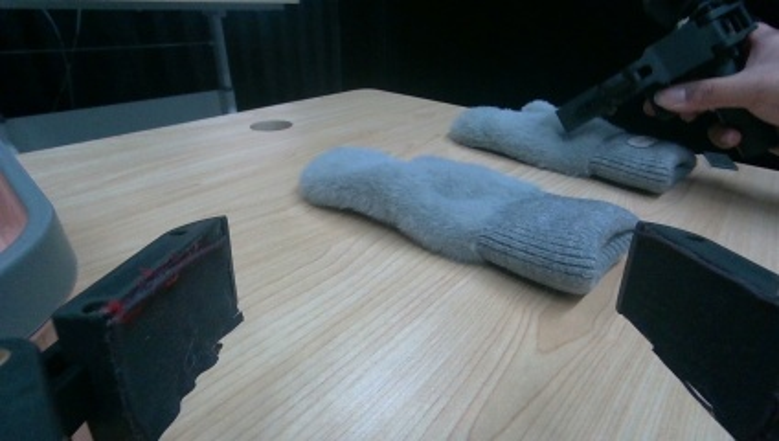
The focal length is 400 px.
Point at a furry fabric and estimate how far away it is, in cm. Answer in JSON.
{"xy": [480, 215], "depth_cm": 23.3}
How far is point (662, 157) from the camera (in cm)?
31.0
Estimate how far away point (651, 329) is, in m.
0.084
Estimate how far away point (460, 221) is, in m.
0.232
